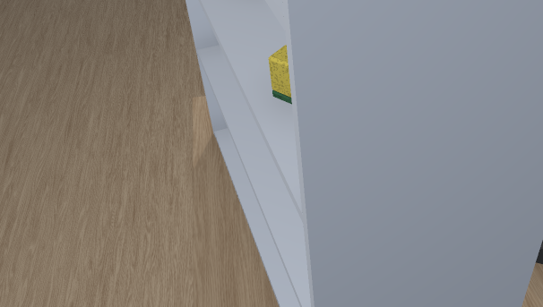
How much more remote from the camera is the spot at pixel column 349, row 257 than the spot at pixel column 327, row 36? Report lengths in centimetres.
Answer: 12.3 cm
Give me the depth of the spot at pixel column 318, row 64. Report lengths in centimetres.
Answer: 31.4 cm
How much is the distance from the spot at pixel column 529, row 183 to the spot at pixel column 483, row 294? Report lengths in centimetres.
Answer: 13.2 cm
